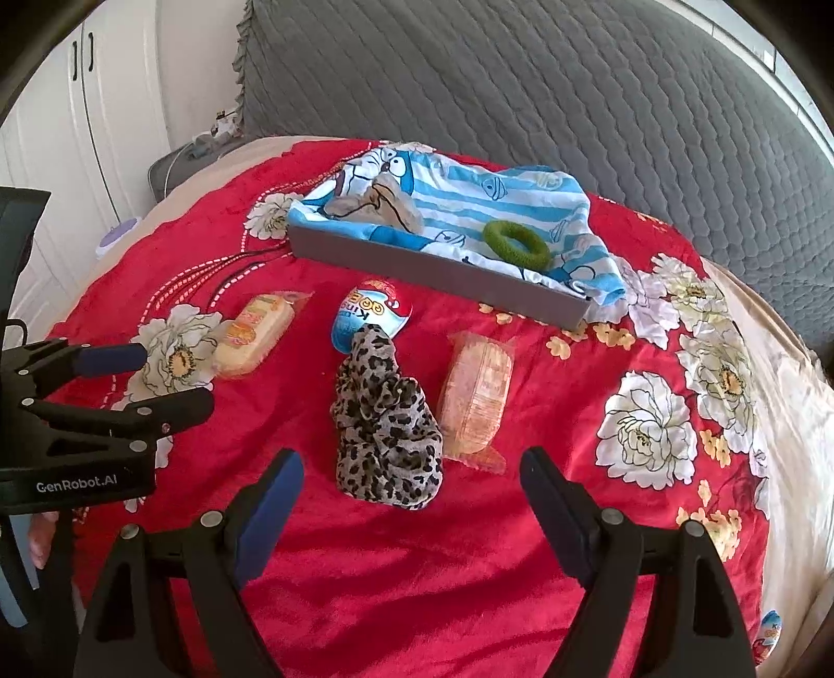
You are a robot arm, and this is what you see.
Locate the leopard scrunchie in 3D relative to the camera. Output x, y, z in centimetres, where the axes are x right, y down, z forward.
(-1.8, 3.5, 16.2)
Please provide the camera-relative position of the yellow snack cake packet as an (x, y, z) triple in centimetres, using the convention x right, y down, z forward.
(-12.0, -2.3, 22.1)
